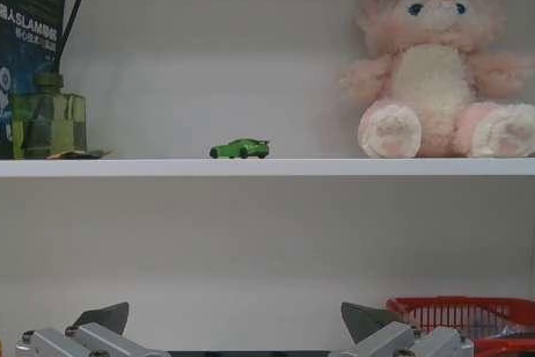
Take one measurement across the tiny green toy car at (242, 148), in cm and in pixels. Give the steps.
Actual size ≈ 7.7 cm
Endpoints: (211, 148), (269, 148)
Apparent size = 269 − 211 = 58 px
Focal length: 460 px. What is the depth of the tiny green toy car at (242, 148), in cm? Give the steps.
Distance = focal length × actual size / apparent size = 460 × 7.7 / 58 = 61.1 cm
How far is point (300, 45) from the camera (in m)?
0.711
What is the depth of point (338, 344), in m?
0.763
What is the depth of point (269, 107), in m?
0.724
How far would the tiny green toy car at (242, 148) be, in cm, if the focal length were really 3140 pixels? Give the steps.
Distance = focal length × actual size / apparent size = 3140 × 7.7 / 58 = 416.9 cm
